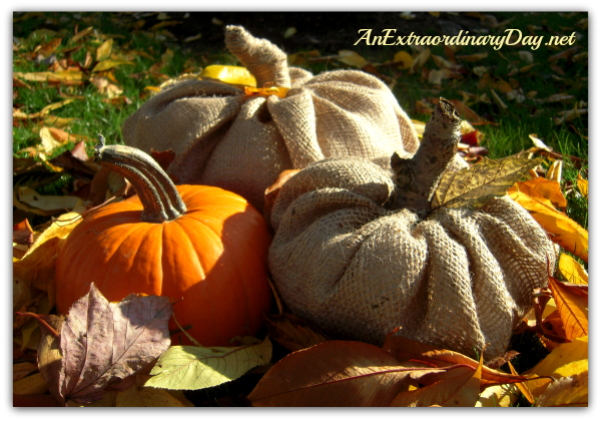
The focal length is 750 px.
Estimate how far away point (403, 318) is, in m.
0.445
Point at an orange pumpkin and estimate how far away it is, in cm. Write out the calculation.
Position in the image: (172, 252)
Edges: (84, 218), (270, 292)
Apparent size = √((270 - 84)² + (292 - 218)²) = 200 px
Physical size ≈ 12.6 cm
Distance = focal length × physical size / apparent size = 750 × 12.6 / 200 = 47.2 cm
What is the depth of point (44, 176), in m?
0.614
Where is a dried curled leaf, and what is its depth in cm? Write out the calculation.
Position in the image: (336, 377)
Edges: (253, 389), (444, 369)
Apparent size = √((444 - 253)² + (389 - 369)²) = 192 px
Physical size ≈ 10.8 cm
Distance = focal length × physical size / apparent size = 750 × 10.8 / 192 = 42.2 cm
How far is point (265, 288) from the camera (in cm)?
48.9
